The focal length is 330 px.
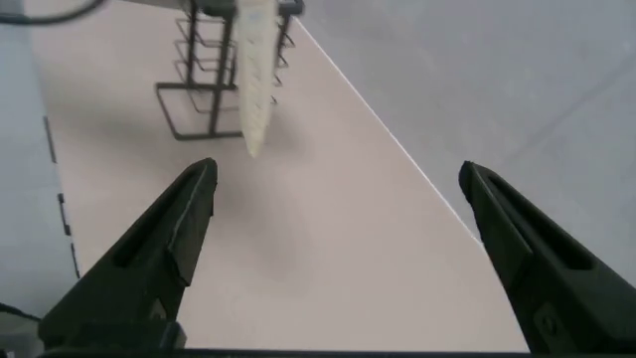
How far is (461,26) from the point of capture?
0.540m

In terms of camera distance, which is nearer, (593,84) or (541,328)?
(541,328)

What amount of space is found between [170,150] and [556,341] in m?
0.442

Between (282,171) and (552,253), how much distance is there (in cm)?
42.7

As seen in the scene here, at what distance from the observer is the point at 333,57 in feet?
2.518

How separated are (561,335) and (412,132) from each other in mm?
597

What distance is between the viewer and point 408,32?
2.017 ft

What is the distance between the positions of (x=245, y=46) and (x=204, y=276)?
0.244m

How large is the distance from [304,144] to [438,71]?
27.7cm

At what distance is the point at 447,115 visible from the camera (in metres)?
0.584

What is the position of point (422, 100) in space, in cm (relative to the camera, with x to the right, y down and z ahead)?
(20.2, -14.6, 61.6)

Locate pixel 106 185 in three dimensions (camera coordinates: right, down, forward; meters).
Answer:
(-0.237, 0.009, 0.369)

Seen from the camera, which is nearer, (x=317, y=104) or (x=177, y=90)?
(x=177, y=90)

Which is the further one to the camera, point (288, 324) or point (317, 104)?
point (317, 104)

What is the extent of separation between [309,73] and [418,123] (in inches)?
10.29

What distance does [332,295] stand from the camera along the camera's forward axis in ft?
1.306

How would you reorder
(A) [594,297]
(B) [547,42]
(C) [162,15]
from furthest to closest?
(C) [162,15] > (B) [547,42] > (A) [594,297]

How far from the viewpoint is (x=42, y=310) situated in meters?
0.891

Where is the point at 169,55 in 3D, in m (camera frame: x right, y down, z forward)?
(-0.250, -0.209, 0.555)

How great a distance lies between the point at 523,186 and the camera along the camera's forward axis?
20.04 inches

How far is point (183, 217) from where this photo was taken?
0.293 feet

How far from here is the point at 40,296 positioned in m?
0.909

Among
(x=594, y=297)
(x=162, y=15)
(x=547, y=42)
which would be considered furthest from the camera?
(x=162, y=15)
